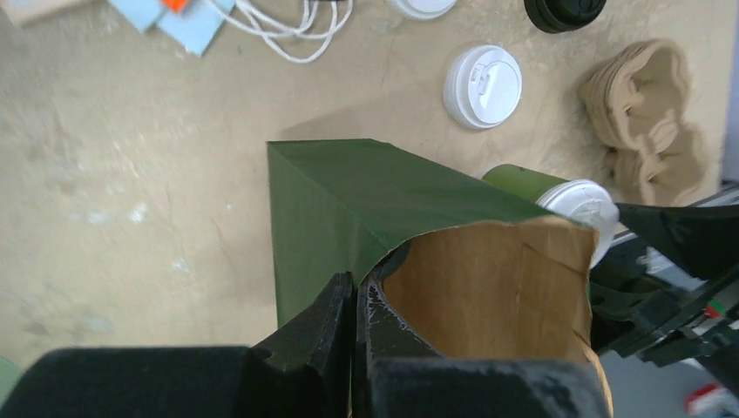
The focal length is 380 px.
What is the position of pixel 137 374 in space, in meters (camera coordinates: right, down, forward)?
(-0.020, 0.014, 0.031)

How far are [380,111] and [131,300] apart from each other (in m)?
0.341

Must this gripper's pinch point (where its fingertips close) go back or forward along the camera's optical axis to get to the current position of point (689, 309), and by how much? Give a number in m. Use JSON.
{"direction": "forward", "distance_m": 0.031}

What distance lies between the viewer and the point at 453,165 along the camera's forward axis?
1.488 feet

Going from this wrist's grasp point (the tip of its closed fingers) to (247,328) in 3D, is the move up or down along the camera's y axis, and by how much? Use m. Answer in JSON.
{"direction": "down", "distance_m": 0.115}

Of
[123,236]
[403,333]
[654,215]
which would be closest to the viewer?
[403,333]

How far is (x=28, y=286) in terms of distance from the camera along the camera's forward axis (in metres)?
0.371

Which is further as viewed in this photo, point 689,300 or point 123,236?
point 123,236

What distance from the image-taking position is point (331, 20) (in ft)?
1.201

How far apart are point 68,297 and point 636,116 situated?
2.203ft

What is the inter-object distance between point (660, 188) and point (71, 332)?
72.5 cm

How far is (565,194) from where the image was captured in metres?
0.288

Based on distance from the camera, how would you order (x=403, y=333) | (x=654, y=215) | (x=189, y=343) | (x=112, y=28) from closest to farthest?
(x=403, y=333) → (x=654, y=215) → (x=112, y=28) → (x=189, y=343)

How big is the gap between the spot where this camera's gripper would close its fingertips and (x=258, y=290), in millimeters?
325

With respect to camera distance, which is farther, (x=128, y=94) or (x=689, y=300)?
(x=128, y=94)

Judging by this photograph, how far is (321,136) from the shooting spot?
0.401 m

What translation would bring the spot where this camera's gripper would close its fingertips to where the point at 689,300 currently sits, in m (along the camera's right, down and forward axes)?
(0.163, 0.018, 0.035)

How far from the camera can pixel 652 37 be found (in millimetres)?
469

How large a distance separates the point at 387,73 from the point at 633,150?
298mm

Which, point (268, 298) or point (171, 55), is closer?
point (171, 55)

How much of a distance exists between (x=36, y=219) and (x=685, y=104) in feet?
2.304

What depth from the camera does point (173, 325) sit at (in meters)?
0.425

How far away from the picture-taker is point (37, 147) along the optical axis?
33.7cm

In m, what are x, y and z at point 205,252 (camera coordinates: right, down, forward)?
(-0.186, 0.043, 0.408)

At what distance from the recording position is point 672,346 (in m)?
0.208

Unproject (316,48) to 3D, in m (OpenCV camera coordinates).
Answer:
(-0.058, -0.163, 0.371)

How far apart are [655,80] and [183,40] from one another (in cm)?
51.0
